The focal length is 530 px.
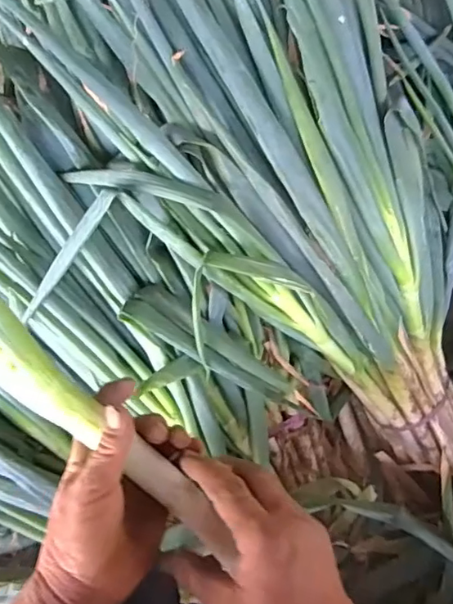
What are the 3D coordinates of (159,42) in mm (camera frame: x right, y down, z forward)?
(-70, -279, 570)

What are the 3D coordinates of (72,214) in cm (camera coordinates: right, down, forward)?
(-18.5, -10.8, 65.2)

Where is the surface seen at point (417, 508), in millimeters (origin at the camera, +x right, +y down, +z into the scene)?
(312, 334, 845)

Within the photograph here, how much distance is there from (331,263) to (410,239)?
12.5 cm

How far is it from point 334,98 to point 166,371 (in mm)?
383

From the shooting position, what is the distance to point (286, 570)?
0.297 metres

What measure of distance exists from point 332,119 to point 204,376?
350 millimetres

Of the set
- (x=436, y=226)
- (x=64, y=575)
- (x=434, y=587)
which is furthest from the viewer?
(x=436, y=226)

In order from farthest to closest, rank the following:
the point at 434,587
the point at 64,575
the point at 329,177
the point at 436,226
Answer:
the point at 436,226
the point at 434,587
the point at 329,177
the point at 64,575

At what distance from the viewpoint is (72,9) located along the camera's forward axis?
63.6 centimetres

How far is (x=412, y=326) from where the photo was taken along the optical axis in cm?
74.0

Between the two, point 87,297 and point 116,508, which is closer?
point 116,508

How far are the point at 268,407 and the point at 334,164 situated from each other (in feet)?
1.172

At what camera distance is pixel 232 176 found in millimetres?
611

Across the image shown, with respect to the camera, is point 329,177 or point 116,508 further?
point 329,177

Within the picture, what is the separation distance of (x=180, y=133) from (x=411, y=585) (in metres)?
0.662

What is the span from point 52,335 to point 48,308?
3.4cm

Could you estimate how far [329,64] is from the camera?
58.0 cm

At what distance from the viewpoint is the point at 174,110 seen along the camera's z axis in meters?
0.606

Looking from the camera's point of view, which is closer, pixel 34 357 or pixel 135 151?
pixel 34 357

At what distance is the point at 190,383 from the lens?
0.682m

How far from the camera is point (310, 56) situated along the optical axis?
0.557 meters

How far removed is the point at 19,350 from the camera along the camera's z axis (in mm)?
340
